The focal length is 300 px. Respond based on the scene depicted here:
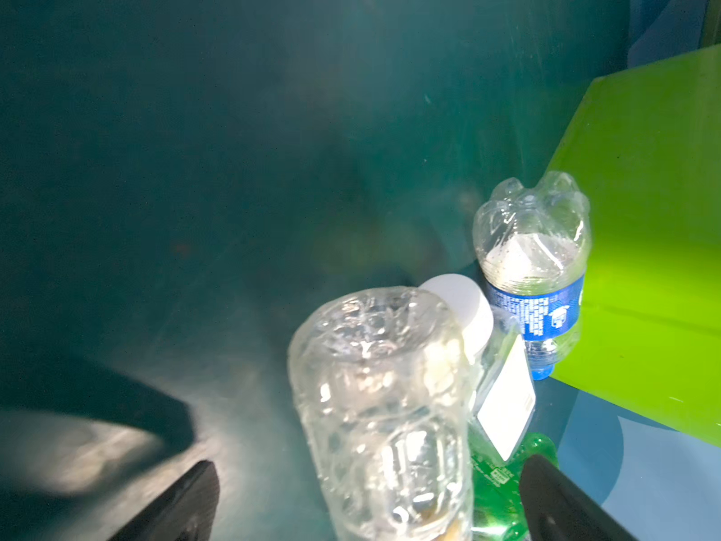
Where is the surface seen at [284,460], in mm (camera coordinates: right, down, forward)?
(-33, 76, 124)

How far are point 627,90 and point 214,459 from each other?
0.37m

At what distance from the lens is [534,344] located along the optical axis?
0.20 meters

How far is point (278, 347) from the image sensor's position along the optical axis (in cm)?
11.3

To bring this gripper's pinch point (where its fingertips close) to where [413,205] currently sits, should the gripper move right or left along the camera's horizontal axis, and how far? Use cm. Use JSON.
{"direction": "right", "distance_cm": 2.5}

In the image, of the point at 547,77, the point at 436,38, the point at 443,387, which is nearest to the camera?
the point at 443,387

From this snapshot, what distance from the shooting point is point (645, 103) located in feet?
0.79

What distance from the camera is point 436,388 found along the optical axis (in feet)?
0.30

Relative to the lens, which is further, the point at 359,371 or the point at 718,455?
the point at 718,455

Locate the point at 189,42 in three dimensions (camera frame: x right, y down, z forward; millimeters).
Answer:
(-43, -54, 82)

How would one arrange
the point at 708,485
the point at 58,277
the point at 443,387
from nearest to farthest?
the point at 58,277
the point at 443,387
the point at 708,485

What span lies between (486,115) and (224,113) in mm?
150

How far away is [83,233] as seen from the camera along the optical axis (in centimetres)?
7.3

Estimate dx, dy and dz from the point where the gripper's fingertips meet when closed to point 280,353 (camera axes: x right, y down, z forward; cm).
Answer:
(-3.1, -2.7, 2.4)

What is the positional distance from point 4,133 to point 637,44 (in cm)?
52.6

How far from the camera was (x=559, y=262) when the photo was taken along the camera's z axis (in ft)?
0.51

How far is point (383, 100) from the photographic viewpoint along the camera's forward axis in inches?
4.98

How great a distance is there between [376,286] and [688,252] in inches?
7.15

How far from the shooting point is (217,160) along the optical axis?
0.294ft

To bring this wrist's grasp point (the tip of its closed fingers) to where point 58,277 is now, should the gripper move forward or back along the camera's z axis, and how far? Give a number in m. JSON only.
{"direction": "back", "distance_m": 0.019}

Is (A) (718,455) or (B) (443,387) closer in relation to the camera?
(B) (443,387)

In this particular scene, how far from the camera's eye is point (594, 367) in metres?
0.26

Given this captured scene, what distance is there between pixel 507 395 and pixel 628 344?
0.12m

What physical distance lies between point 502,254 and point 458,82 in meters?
0.09

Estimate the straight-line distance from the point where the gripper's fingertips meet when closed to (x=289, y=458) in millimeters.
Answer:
51

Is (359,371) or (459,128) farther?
(459,128)

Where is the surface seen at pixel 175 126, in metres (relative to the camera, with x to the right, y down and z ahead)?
(-0.048, -0.035, 0.082)
